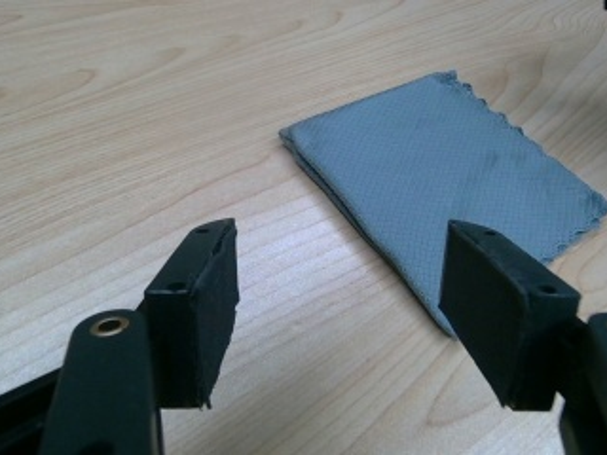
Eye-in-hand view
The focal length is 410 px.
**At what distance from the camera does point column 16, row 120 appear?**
~18.5 cm

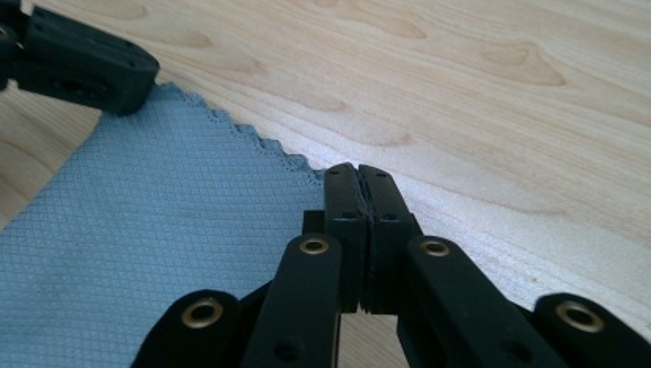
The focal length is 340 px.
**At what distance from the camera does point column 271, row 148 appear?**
~14.0 cm

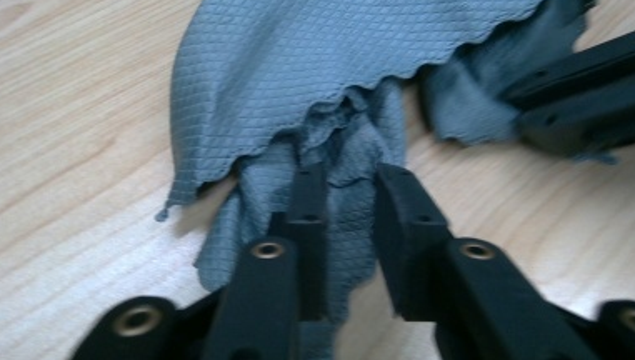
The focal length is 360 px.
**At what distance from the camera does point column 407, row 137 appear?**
~13.6 cm

